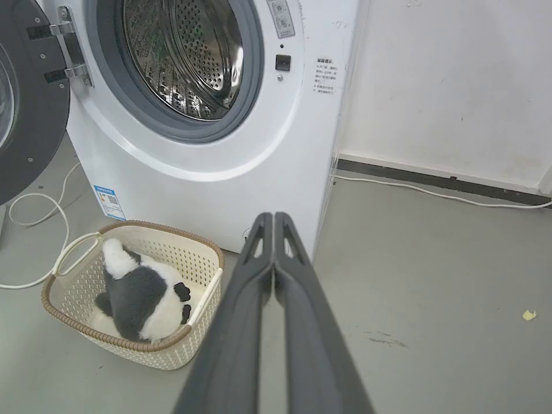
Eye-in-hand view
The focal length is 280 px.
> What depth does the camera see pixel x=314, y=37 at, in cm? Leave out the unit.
37.0
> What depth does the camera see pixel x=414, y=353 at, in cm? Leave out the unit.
57.2
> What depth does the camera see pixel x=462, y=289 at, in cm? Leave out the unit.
69.0
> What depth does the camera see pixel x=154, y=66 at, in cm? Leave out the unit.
61.6
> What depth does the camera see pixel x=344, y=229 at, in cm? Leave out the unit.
84.2
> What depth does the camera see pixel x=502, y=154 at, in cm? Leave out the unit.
88.2
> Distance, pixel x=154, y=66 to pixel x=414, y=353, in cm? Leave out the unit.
82.7
